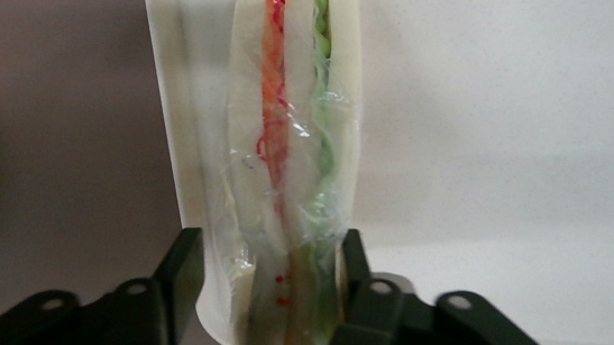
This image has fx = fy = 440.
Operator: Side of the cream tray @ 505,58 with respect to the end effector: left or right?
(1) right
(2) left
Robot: 1
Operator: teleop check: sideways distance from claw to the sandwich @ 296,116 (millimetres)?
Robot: Right by 9 mm
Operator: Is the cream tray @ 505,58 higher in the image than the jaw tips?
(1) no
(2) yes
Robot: 2
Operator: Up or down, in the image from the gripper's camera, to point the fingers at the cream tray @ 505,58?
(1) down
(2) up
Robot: 2
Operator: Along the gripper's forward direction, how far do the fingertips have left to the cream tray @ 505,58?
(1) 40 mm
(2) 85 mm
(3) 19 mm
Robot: 1
